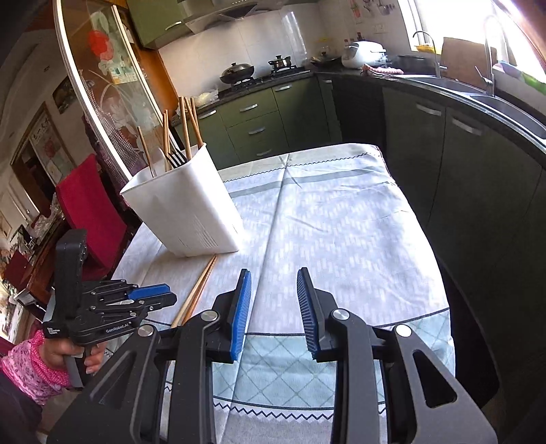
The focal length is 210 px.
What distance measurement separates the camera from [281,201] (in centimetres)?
36.9

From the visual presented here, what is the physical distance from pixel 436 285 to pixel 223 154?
72.34 inches

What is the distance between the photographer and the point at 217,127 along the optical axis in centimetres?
158.5

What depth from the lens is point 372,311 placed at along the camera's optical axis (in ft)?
0.633

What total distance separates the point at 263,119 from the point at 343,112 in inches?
26.48

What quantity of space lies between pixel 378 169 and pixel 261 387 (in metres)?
0.391

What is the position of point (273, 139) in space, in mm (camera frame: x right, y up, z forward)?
(17, 758, 1746)

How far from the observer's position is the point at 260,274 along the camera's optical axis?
0.276 m

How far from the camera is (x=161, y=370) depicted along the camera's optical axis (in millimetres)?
61

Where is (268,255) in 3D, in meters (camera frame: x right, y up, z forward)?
(-0.005, -0.042, 0.293)

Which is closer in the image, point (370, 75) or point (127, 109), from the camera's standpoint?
point (370, 75)

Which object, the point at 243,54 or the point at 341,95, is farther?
the point at 243,54

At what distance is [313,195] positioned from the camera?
356mm

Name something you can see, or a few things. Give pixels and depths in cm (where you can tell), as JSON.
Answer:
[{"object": "holder", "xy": [191, 211], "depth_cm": 25.8}, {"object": "pale spoon", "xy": [158, 164], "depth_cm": 26.2}, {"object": "black fork", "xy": [177, 158], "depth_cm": 26.1}, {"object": "loose chopsticks", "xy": [200, 290], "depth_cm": 28.2}, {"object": "worktop", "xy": [341, 222], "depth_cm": 29.6}, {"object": "pink patterned sleeve", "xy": [31, 369]}]

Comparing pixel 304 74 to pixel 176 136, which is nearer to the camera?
pixel 304 74

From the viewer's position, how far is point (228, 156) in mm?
1784

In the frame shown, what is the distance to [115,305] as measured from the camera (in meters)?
0.172

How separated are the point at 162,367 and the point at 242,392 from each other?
0.159 meters
